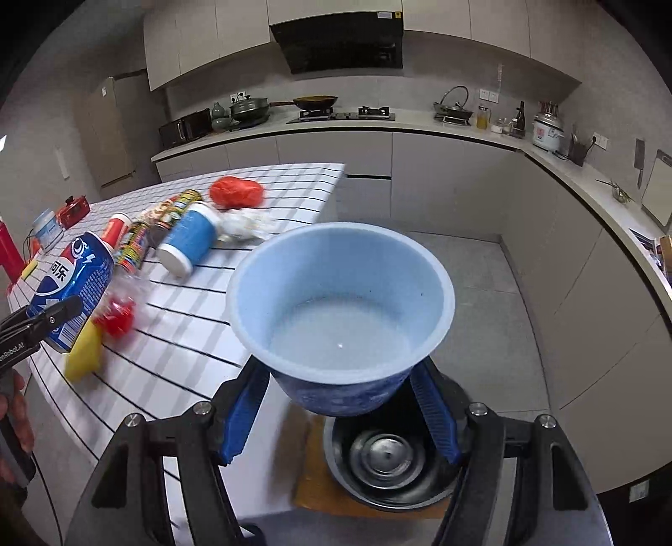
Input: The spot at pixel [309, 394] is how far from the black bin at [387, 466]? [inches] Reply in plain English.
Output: distance from the black bin at [387, 466] to the spot at pixel [309, 394] is roughly 21.5 inches
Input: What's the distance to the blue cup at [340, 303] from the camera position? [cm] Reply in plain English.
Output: Relative to the camera, the blue cup at [340, 303] sits at a depth of 13.5 centimetres.
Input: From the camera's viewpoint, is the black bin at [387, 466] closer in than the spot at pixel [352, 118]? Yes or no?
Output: Yes
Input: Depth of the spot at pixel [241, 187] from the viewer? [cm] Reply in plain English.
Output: From the lens, the spot at pixel [241, 187] is about 38.8 centimetres away.
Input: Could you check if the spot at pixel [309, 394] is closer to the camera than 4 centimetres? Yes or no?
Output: No
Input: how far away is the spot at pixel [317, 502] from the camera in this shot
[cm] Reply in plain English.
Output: The z-distance from the camera to the spot at pixel [317, 502] is 41.4 centimetres.
